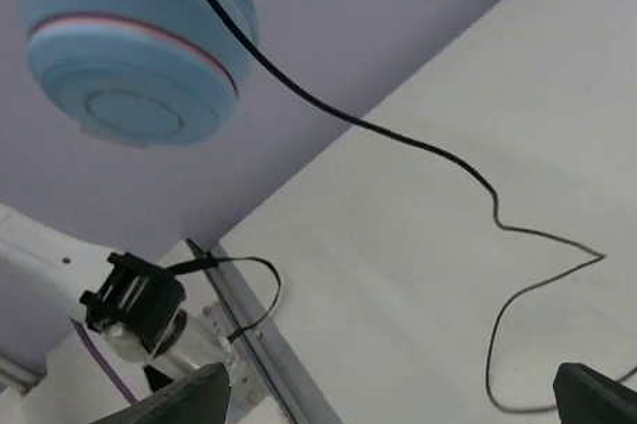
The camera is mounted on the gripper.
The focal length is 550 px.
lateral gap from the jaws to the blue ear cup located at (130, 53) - left: 9.2 cm
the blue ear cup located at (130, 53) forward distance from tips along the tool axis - 11.0 cm
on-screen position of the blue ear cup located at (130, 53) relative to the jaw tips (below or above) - above
